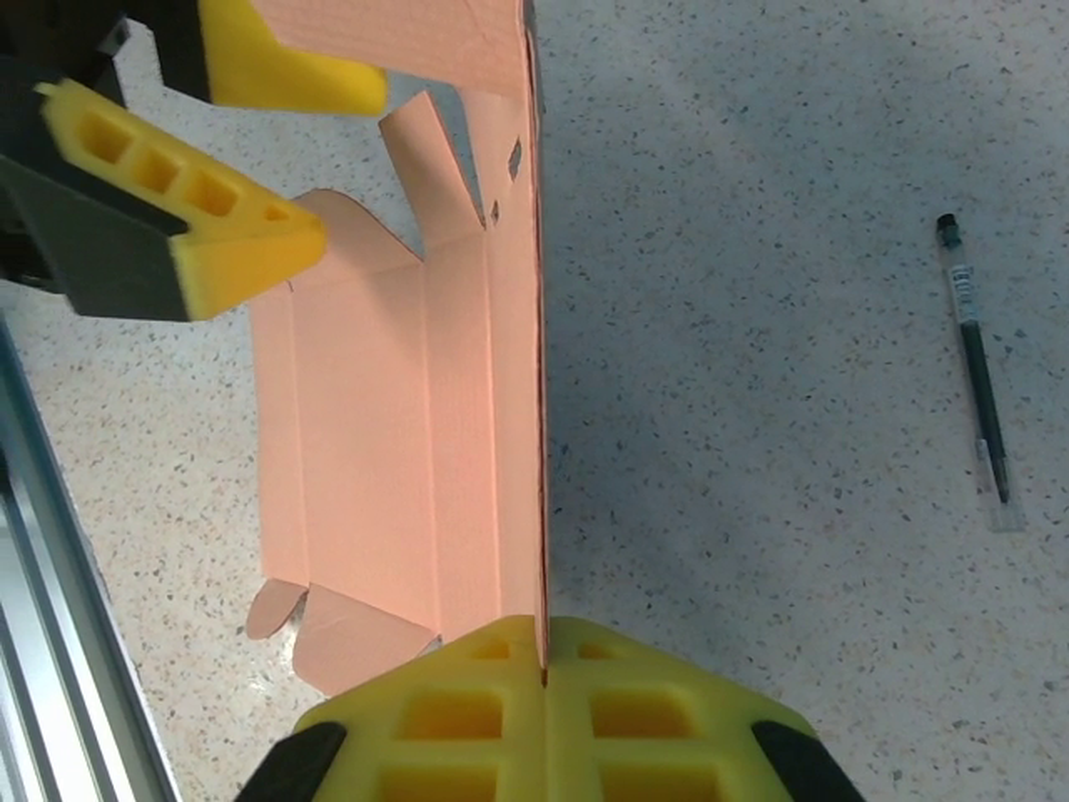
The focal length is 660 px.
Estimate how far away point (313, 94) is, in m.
0.207
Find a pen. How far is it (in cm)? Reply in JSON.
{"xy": [966, 313], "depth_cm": 28.4}
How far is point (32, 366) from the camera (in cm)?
41.1
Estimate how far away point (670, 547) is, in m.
0.296
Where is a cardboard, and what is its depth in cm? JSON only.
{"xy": [398, 360], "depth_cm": 25.3}
